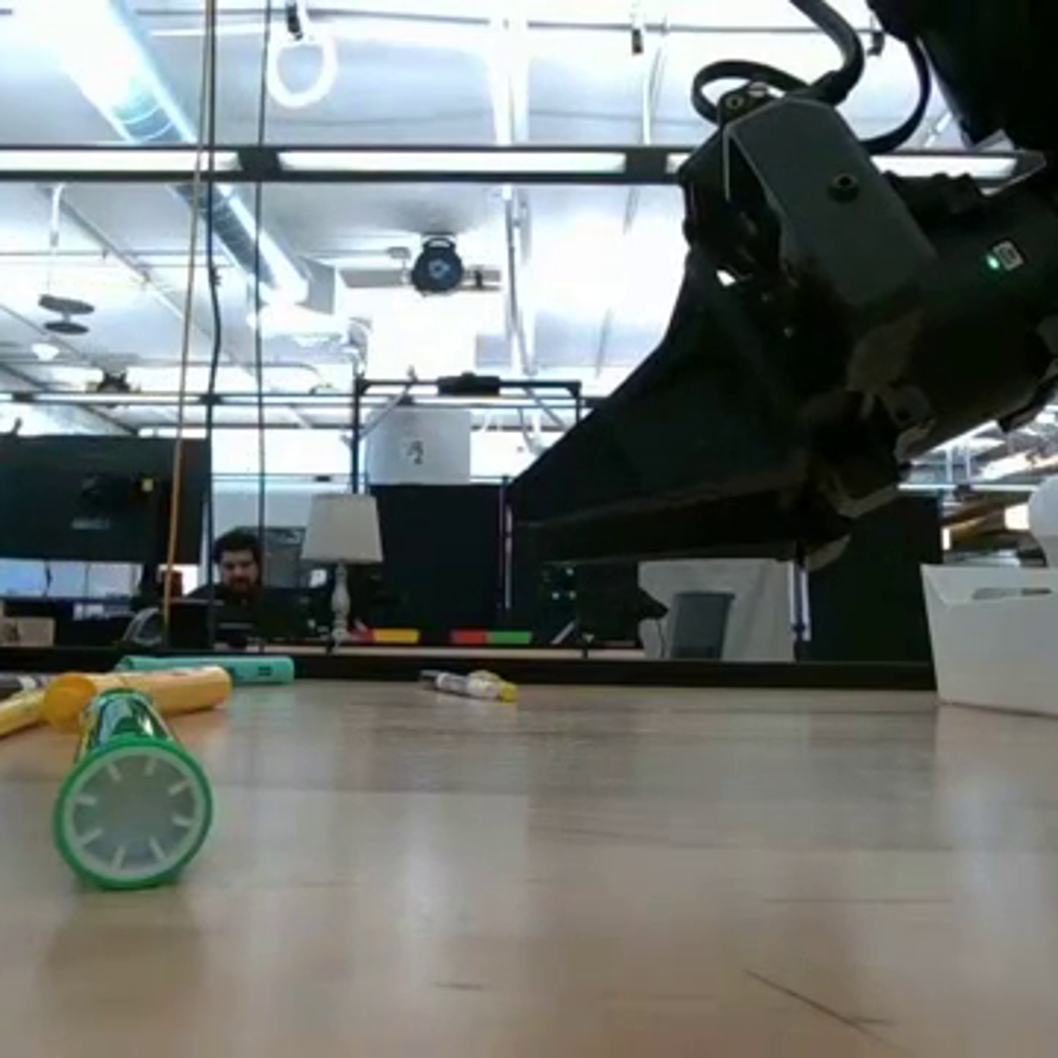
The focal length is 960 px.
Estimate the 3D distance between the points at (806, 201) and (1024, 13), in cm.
10.9
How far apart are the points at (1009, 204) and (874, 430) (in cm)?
6.6
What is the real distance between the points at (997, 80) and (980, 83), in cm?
0.5
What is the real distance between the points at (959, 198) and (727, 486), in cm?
10.0
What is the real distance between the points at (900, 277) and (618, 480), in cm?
8.8
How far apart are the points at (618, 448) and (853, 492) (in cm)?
10.9
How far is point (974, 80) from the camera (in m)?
0.250
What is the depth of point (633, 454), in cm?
24.0
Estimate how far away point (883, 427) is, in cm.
24.1
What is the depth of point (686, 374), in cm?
24.1
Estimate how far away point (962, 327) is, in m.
0.237
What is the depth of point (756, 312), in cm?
22.0
